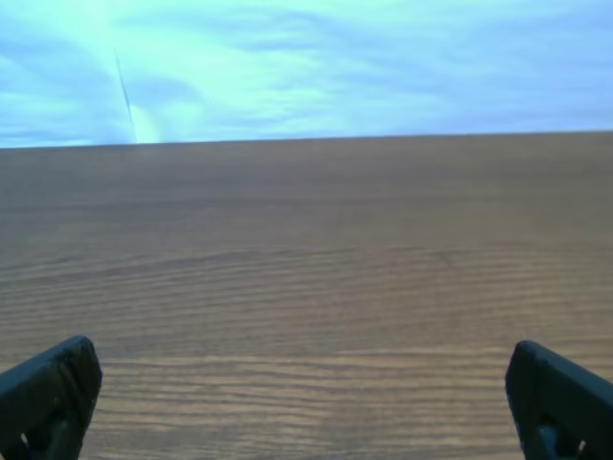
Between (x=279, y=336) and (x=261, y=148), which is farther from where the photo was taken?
(x=261, y=148)

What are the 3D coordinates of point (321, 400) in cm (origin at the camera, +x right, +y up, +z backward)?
(1.0, -11.5, -28.0)

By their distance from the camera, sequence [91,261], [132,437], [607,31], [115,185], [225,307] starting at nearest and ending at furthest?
1. [132,437]
2. [225,307]
3. [91,261]
4. [115,185]
5. [607,31]

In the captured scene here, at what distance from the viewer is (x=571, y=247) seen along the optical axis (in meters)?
0.42

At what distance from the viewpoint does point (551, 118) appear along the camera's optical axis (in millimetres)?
630

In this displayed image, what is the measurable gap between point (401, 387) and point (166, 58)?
1.632 ft

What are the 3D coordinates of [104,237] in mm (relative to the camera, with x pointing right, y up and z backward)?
(-213, -7, -435)

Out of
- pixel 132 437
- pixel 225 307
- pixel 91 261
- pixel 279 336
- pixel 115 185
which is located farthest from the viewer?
pixel 115 185

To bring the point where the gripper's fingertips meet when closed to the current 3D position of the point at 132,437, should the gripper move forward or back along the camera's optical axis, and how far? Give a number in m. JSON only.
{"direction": "forward", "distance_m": 0.159}

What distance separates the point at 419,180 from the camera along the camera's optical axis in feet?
1.73

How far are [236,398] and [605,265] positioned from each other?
14.03 inches

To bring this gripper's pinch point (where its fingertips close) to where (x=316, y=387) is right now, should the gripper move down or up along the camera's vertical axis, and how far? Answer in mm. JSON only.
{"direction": "down", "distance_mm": 78}

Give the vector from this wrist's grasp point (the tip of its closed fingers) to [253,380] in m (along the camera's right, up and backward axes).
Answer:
(-0.036, -0.074, -0.194)

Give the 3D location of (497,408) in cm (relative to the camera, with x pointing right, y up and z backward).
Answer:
(12.6, -11.8, -27.6)

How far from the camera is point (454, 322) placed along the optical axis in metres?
0.34

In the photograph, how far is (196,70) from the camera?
1.852ft

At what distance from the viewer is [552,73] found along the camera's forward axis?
0.59 meters

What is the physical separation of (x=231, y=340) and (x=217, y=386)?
0.04m

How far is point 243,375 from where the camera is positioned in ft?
0.97

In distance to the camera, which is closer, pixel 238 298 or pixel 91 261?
pixel 238 298

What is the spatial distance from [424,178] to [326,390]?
33.1 cm

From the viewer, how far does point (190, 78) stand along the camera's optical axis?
57.0 centimetres

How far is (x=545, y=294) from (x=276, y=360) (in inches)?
9.42

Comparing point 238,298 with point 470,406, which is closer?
point 470,406

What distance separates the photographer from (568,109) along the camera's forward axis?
62.4 cm

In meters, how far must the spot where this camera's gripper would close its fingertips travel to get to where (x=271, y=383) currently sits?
0.21

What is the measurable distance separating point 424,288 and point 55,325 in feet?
1.03
